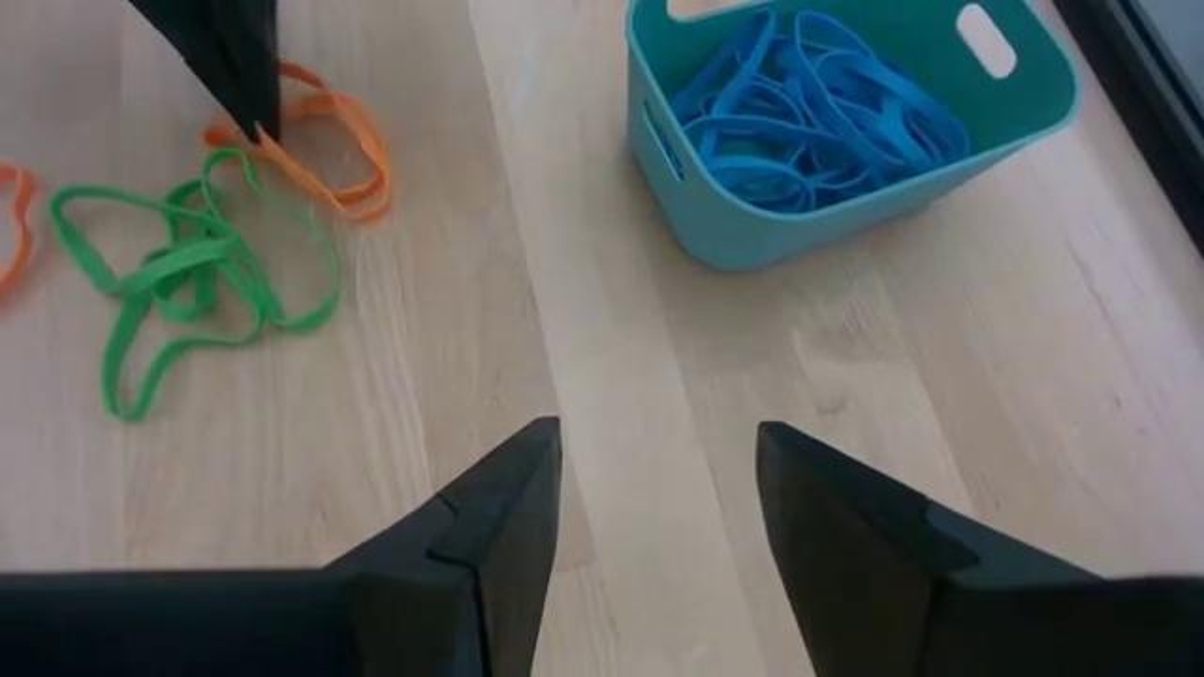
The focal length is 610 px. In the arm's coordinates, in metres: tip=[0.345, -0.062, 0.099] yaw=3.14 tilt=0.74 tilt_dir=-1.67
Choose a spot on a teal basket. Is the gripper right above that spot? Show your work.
Teal basket: at (1013, 106)
Spot straight below the gripper: (608, 510)
Offset right in the picture: about 0.155 m
Offset up in the picture: about 0.149 m
Picture right, in the arm's axes = (cos(yaw), sin(yaw)) = (cos(3.14), sin(3.14)) = (-1.000, 0.002)
Picture up, in the arm's axes = (-sin(yaw), cos(yaw)) = (-0.002, -1.000)
Move = offset right * picture right + offset up * picture up = 0.155 * (-1.000, 0.002) + 0.149 * (-0.002, -1.000) = (-0.155, -0.149) m
Target = tip + move = (0.345, -0.062) + (-0.155, -0.149) = (0.190, -0.211) m
Distance to move = sqrt((-0.155)^2 + (-0.149)^2) = 0.215 m
Lined up (within 0.02 m)? 0.215 >= 0.02, so no
